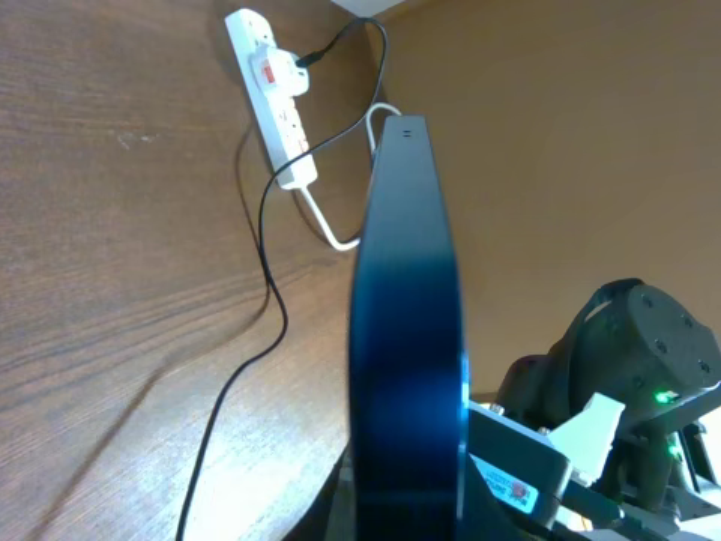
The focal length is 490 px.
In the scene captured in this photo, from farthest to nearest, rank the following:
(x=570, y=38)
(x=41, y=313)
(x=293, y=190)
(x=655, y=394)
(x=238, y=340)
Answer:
(x=570, y=38), (x=293, y=190), (x=238, y=340), (x=41, y=313), (x=655, y=394)

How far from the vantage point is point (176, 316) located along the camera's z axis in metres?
0.42

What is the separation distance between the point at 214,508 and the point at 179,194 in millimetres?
266

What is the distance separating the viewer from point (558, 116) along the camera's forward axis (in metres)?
0.80

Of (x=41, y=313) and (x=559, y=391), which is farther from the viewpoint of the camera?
(x=41, y=313)

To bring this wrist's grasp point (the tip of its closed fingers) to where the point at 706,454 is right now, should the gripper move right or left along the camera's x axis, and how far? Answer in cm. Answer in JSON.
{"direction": "right", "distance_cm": 20.3}

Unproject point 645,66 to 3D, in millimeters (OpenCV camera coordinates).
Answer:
(449, -322, 723)

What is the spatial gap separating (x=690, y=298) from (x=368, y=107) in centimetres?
64.1

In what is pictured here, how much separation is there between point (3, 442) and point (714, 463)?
42.0 centimetres

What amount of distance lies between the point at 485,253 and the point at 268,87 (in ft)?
1.72

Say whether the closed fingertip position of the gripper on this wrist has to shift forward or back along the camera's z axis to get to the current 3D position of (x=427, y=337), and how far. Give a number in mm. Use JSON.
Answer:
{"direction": "back", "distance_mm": 37}

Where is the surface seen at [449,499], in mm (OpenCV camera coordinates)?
(11, 28, 59)

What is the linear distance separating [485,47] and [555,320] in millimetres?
506

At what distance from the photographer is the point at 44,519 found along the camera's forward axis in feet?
0.99

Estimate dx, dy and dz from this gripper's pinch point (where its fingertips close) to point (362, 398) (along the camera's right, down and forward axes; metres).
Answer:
(-0.008, -0.019, -0.037)

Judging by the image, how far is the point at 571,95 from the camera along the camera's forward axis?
2.558 feet

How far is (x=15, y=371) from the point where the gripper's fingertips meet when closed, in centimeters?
30.2

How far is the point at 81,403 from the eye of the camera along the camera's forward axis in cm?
33.6

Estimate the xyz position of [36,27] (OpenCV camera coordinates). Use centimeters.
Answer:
(-22.8, -17.2, 36.8)

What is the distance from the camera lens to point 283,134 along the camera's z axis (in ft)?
1.87

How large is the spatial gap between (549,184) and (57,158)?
71.8 centimetres

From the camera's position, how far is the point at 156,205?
1.392 ft

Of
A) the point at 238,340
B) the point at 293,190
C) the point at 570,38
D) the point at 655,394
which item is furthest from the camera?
the point at 570,38

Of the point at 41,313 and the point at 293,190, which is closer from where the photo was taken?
the point at 41,313

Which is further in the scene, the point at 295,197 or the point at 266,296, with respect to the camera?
the point at 295,197

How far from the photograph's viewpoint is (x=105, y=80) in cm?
40.7

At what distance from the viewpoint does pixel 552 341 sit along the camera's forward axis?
35.17 inches
